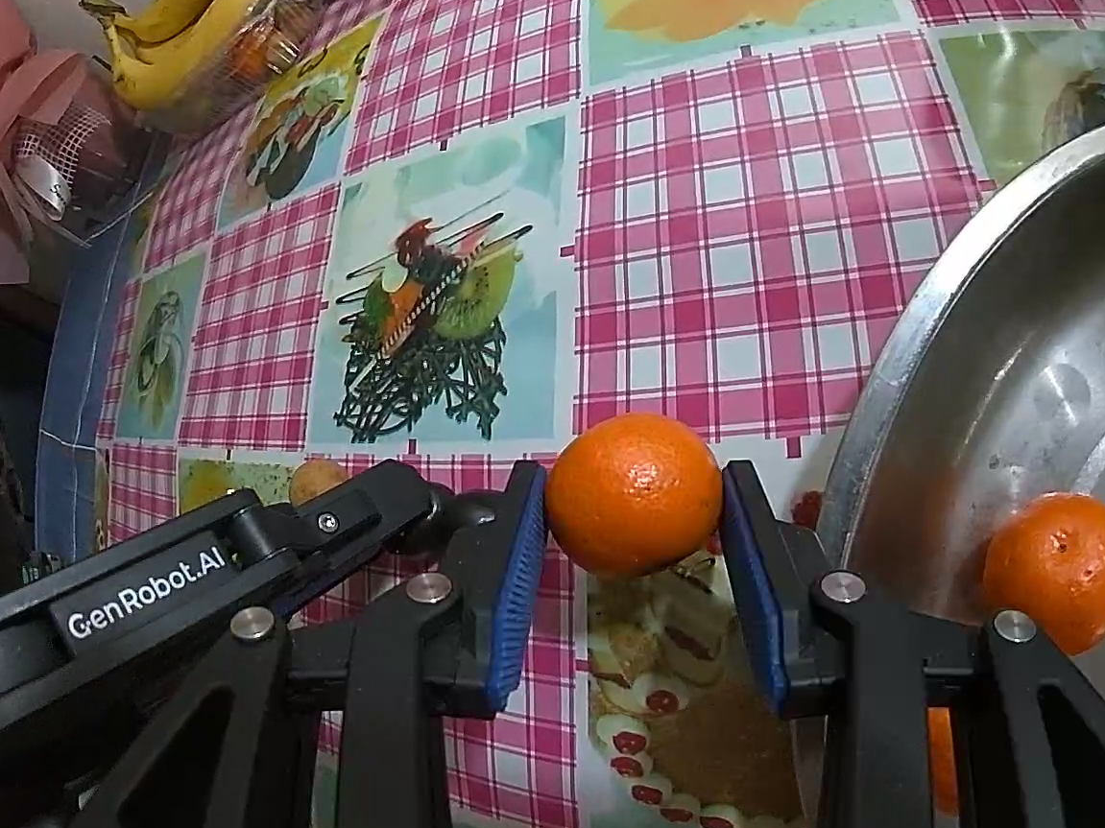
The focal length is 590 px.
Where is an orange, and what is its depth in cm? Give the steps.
Location: (632, 496)
Edges: (552, 534), (711, 455)
Apparent size = √((711 − 552)² + (534 − 455)²) = 178 px
Real size ≈ 3.5 cm
Depth = focal length × real size ÷ apparent size = 590 × 3.5 ÷ 178 = 11.6 cm
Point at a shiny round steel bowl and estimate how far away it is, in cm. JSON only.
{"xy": [1080, 344], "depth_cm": 11.9}
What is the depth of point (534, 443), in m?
0.171
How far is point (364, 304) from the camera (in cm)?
21.7
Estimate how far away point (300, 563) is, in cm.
10.8
